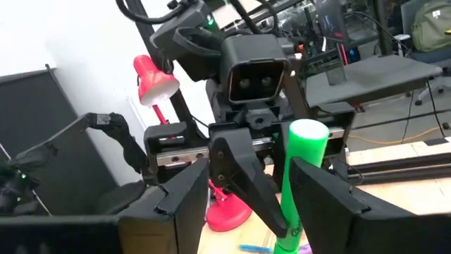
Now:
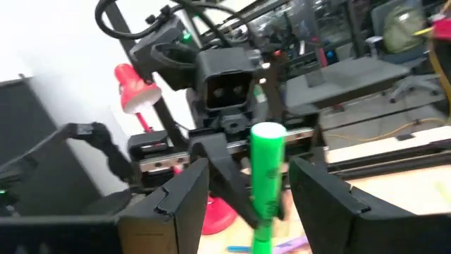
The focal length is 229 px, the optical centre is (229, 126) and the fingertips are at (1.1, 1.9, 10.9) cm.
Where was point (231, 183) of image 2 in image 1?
[255, 183]
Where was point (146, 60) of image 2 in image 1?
[167, 47]
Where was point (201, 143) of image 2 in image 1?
[224, 138]
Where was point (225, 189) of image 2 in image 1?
[246, 189]
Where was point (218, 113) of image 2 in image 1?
[242, 107]
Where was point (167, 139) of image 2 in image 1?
[186, 132]
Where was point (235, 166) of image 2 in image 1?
[259, 166]
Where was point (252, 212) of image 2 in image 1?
[279, 218]
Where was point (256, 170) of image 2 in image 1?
[287, 171]
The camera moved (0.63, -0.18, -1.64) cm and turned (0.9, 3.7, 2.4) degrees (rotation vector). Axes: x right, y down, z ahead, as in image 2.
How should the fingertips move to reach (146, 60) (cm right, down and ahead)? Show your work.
Same point in image 1: (167, 47)
Lens distortion: small
With the camera's turn undone = (167, 47) rotated by (-0.9, -3.7, -2.4) degrees = (148, 52)
Parallax in y = 52 - 60 = -8 px, too small to triangulate
Estimated depth: about 23.6 cm
Right of the camera = (x - centre x) * depth / focal length = (146 - 229) * 23.6 / 229 = -8.6 cm
Down from the camera = (y - centre y) * depth / focal length = (60 - 126) * 23.6 / 229 = -6.8 cm
From the fingertips = (right, down, depth) - fingertips = (-8.6, -6.8, 23.6) - (1.1, 1.9, 10.9) = (-9.7, -8.7, 12.7) cm
Between the fingers? no
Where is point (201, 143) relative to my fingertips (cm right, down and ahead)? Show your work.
Same point in image 1: (224, 138)
Lens distortion: small
With the camera's turn undone = (224, 138) rotated by (-0.9, -3.7, -2.4) degrees = (210, 142)
Parallax in x = 210 - 201 = 9 px, too small to triangulate
Estimated depth: about 18.9 cm
Right of the camera = (x - centre x) * depth / focal length = (201 - 229) * 18.9 / 229 = -2.3 cm
Down from the camera = (y - centre y) * depth / focal length = (143 - 126) * 18.9 / 229 = 1.4 cm
From the fingertips = (right, down, depth) - fingertips = (-2.3, 1.4, 18.9) - (1.1, 1.9, 10.9) = (-3.4, -0.5, 8.0) cm
Between the fingers? no
